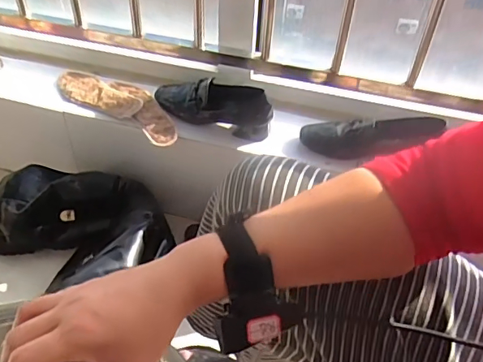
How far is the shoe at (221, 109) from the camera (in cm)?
94.7
